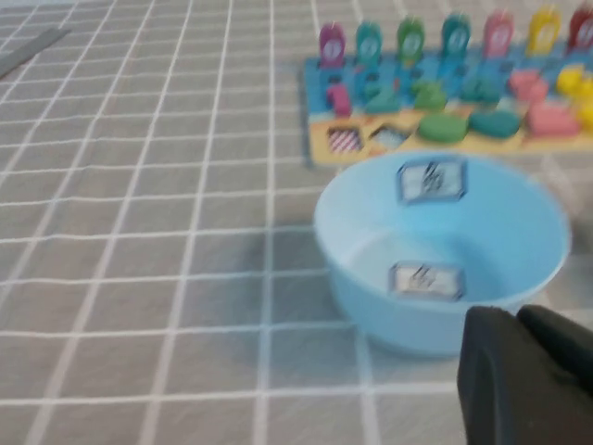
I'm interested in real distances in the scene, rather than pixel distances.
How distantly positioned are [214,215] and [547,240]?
0.204 m

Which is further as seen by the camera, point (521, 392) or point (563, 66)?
point (563, 66)

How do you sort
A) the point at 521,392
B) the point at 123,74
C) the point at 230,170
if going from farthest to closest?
1. the point at 123,74
2. the point at 230,170
3. the point at 521,392

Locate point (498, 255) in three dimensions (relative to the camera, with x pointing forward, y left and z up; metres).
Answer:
(0.321, -0.113, -0.016)

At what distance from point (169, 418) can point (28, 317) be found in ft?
0.363

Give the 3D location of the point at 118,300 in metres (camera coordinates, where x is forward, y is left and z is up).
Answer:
(0.322, 0.102, -0.041)

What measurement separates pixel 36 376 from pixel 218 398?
0.093 metres

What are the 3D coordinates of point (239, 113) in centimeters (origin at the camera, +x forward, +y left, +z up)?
(48.8, 5.1, 9.9)

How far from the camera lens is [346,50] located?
0.563 meters

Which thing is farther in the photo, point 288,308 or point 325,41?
point 325,41

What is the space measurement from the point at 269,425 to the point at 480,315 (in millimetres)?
174

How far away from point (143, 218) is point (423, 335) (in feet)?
0.677

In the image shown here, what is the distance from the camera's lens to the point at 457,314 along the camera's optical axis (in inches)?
9.93

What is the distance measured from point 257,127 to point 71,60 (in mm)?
265

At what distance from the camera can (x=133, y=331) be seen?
0.995 feet

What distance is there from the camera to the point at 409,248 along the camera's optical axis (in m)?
0.340

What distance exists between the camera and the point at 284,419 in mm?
260

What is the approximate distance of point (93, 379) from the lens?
0.280 m

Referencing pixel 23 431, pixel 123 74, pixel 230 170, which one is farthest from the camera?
pixel 123 74

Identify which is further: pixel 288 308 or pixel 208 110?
pixel 208 110

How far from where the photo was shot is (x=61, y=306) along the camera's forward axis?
0.320 metres

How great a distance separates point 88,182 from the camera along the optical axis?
0.418 m

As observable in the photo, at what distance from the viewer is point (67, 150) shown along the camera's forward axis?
0.455 metres
